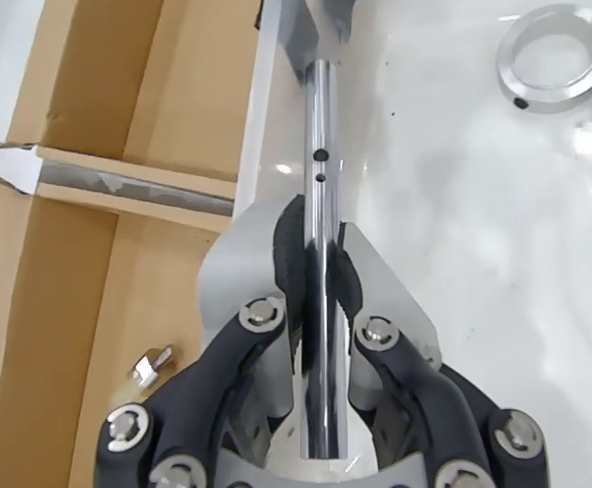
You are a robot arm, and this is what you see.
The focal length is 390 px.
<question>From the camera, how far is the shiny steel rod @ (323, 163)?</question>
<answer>13.4 cm.</answer>
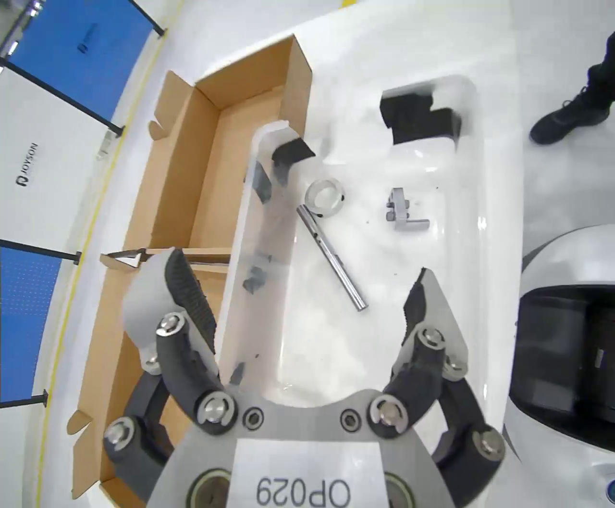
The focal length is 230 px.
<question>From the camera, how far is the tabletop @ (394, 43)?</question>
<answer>30.0 cm.</answer>
